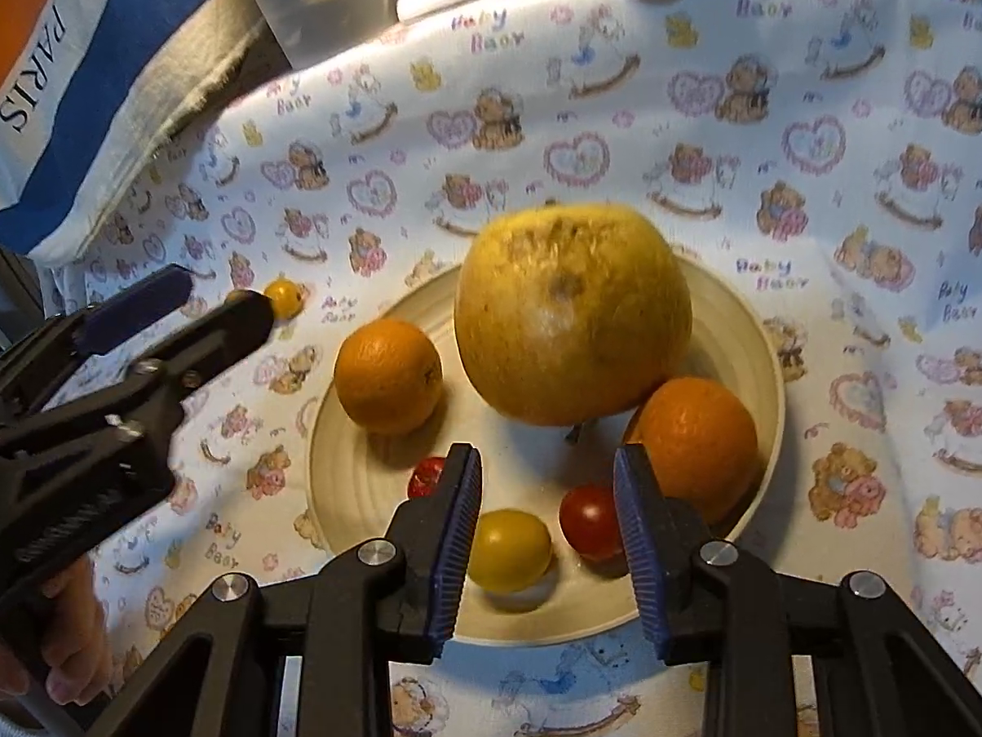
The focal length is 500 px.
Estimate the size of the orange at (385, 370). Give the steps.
True size: about 5.0 cm
Edge pixels: (364, 324), (414, 431)
Size in the image = sqrt((414 - 364)^2 + (431 - 324)^2) = 118 px
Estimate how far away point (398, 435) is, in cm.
21.6
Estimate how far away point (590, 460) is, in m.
0.19
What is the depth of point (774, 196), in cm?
25.0
